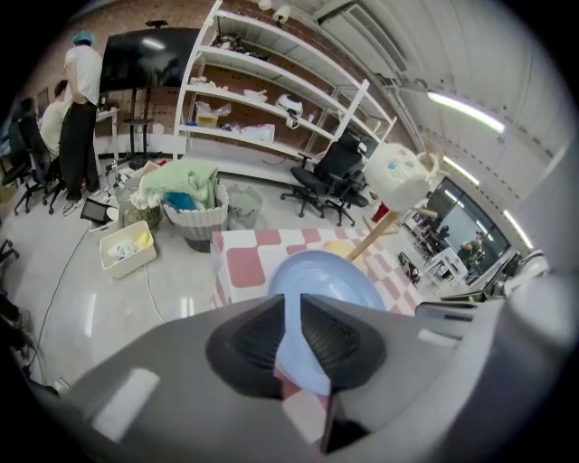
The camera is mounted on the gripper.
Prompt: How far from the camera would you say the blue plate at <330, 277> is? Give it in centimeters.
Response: Looks like 27.7 cm.

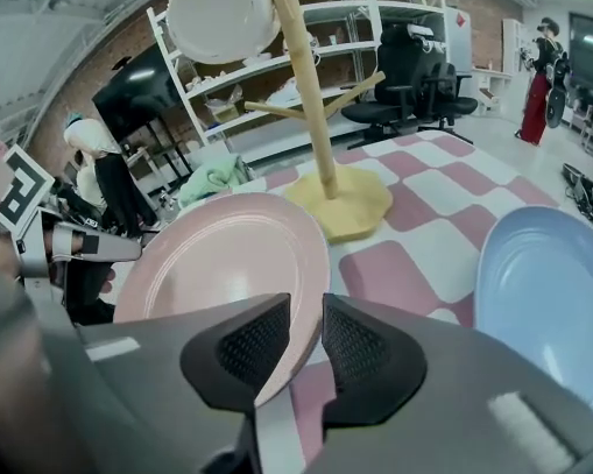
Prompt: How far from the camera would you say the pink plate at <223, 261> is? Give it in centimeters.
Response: Looks like 21.2 cm.

